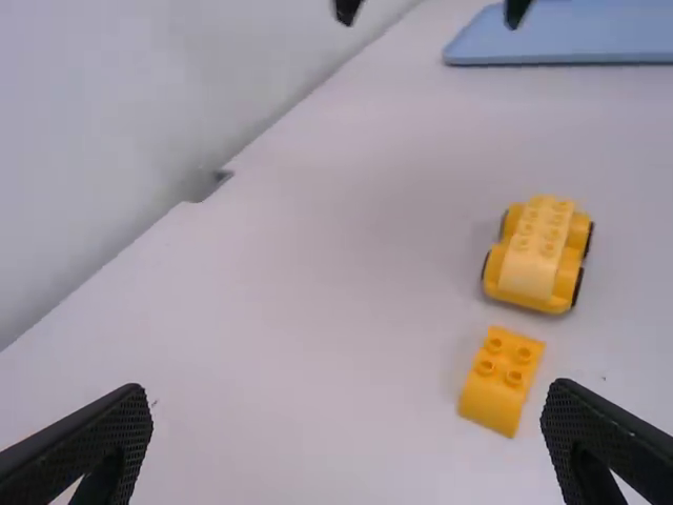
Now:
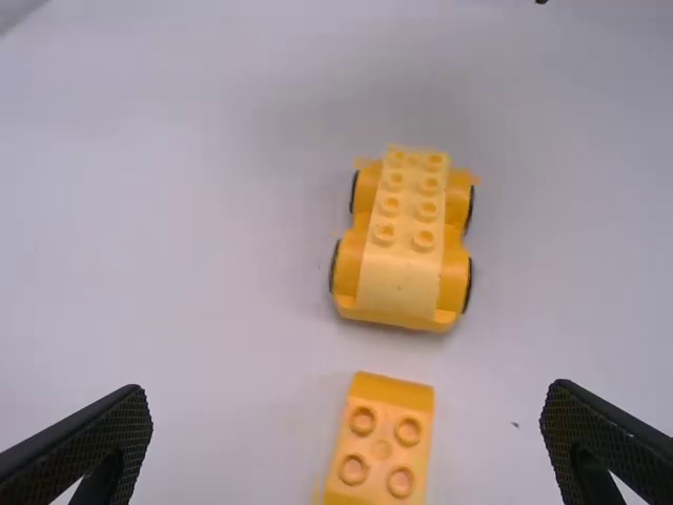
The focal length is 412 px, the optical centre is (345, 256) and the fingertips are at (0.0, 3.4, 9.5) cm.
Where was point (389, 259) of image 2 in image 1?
[522, 259]
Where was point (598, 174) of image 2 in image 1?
out of view
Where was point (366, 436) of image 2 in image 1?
[496, 353]
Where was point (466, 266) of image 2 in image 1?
[577, 272]
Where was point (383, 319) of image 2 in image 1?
[516, 300]
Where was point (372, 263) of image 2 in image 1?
[510, 261]
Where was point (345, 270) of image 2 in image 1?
[492, 266]
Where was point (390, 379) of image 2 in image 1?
[516, 330]
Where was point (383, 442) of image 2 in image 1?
[506, 357]
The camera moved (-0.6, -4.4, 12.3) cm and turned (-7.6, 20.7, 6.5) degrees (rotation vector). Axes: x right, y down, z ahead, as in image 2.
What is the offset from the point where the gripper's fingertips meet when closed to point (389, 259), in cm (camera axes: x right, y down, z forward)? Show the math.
In image 1: (522, 259)
Lens distortion: small
Without the rotation = (522, 259) rotated by (7.6, -20.7, -6.5) degrees = (361, 195)
Shift in y = 195 - 259 = -64 px
Pixels from centre = 195 - 256 = -61 px
Depth = (focal length × move down - pixels from centre × move ahead) / shift = (412 × (-4.4) - (-61) × 12.3) / (-64) = (-1812.8 - (-750.3)) / (-64) = -1062.5 / (-64) = 16.6 cm
Right of the camera = (x - centre x) × depth / focal length = (389 - 345) × 16.6 / 412 = 1.8 cm
Down from the camera = (y - centre y) × depth / focal length = (259 - 256) × 16.6 / 412 = 0.1 cm
From the fingertips = (right, down, depth) - fingertips = (1.8, 0.1, 16.6) - (0.0, 3.4, 9.5) = (1.8, -3.3, 7.1) cm
If I closed now, would that point be between the fingertips? no
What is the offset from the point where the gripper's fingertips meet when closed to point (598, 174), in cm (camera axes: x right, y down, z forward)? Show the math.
In image 1: out of view, so can't triangulate
Estimated depth ≈ 24.5 cm
Right of the camera ≈ 15.2 cm
Down from the camera ≈ -5.0 cm
From the fingertips = (right, down, depth) - fingertips = (15.2, -5.0, 24.5) - (0.0, 3.4, 9.5) = (15.2, -8.4, 15.0) cm
If I closed now, would that point be between the fingertips? no
